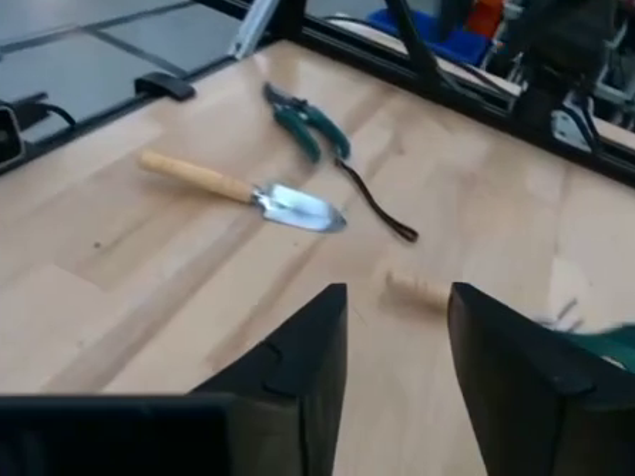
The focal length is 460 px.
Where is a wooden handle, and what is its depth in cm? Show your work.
Location: (201, 177)
Endpoints: (140, 157), (250, 194)
Span in pixels = sqrt((250 - 140)**2 + (194 - 157)**2) = 116 px
Real span ~ 9.2 cm
Depth = focal length * real span / span in pixels = 460 * 9.2 / 116 = 36.5 cm
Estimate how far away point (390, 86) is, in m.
0.626
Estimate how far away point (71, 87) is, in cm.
180.2
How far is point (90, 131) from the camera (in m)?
0.406
